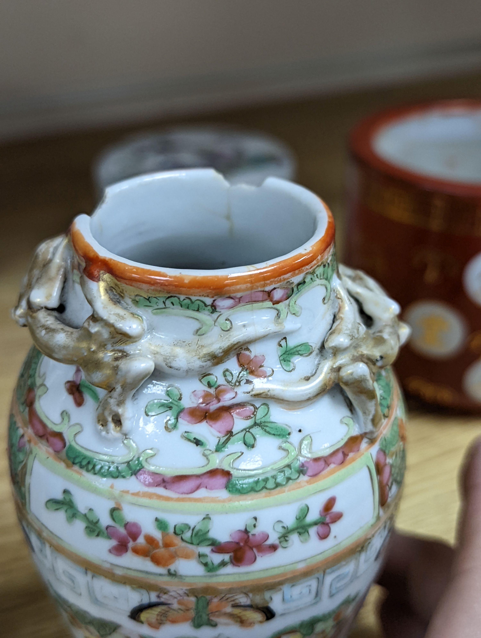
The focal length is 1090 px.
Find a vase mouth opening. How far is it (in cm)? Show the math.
Location: (201, 228)
Edge pixels: (71, 231), (331, 224)
Size in the image = √((331 - 71)² + (231 - 224)²) = 260 px
True size ≈ 6.5 cm
Depth = focal length × true size / size in the image = 1090 × 6.5 / 260 = 27.2 cm
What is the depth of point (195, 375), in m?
0.240
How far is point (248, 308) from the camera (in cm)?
23.7
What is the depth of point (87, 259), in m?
0.238
